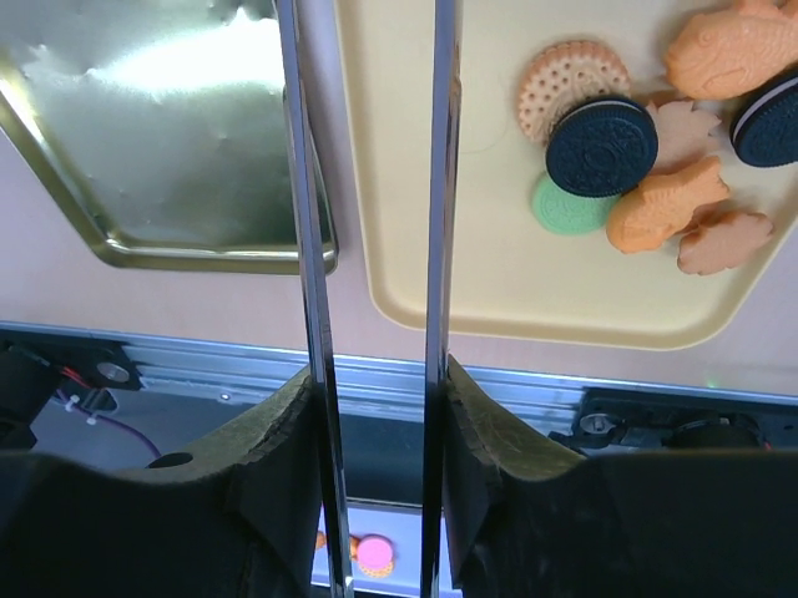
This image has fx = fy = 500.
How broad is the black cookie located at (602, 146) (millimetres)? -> 45 millimetres wide.
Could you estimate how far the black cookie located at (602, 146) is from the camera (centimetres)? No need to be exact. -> Somewhere near 21 centimetres.
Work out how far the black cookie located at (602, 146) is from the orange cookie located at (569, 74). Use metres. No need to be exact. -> Approximately 0.03 metres.
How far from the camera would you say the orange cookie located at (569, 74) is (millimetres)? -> Its depth is about 205 millimetres.
